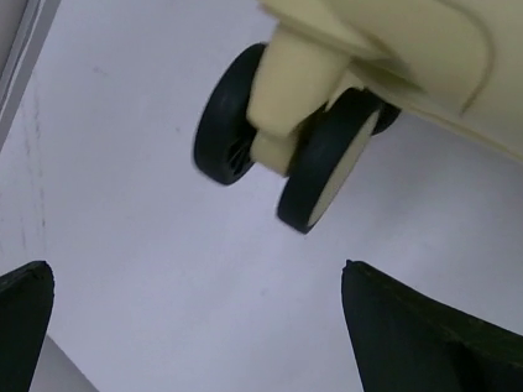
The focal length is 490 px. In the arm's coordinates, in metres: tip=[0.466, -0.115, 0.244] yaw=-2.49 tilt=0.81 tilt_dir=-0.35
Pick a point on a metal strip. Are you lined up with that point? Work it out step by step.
Metal strip: pixel (19, 63)
Going straight down, the gripper lands at: (362, 175)
Error right in the image ≈ -0.341 m
Error up in the image ≈ 0.090 m
Image right, in the arm's axes = (cos(yaw), sin(yaw)) = (cos(-2.49), sin(-2.49)) = (-0.795, -0.606)
Image up, in the arm's axes = (-sin(yaw), cos(yaw)) = (0.606, -0.795)
Move = error right * image right + error up * image up = -0.341 * (-0.795, -0.606) + 0.090 * (0.606, -0.795) = (0.326, 0.135) m
Goal = tip + move = (0.466, -0.115) + (0.326, 0.135) = (0.792, 0.020) m
Distance to move = sqrt(0.326^2 + 0.135^2) = 0.353 m
Lined up (within 0.02 m)? 0.353 >= 0.02, so no
